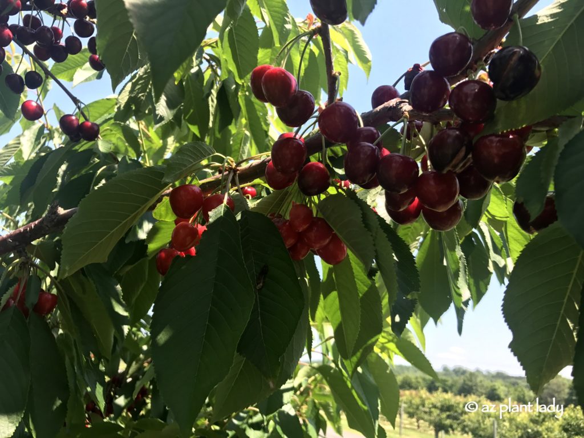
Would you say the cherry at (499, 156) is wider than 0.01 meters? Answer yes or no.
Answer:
yes
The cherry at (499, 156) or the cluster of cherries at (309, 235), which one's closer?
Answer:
the cherry
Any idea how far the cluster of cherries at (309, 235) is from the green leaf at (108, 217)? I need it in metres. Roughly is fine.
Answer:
approx. 0.12 meters
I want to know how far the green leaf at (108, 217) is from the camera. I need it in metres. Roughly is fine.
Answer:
approx. 0.36 meters
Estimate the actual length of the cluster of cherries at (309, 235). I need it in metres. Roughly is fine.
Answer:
approx. 0.05 meters
